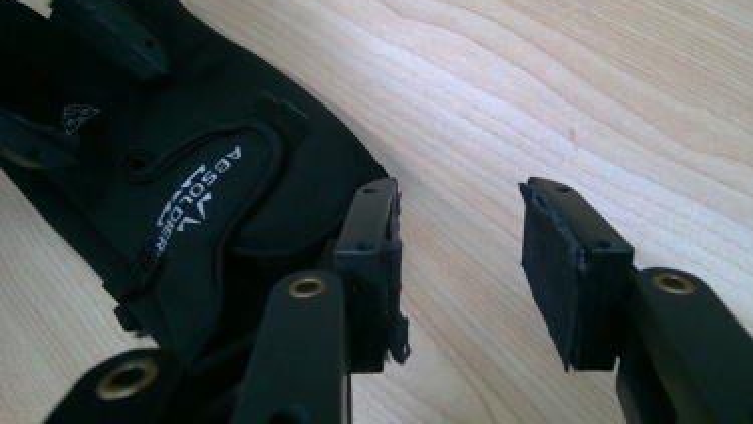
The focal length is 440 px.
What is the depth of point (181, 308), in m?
0.138
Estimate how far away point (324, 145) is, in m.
0.155
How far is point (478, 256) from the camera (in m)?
0.160
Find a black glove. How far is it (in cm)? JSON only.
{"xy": [189, 167], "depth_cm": 15.1}
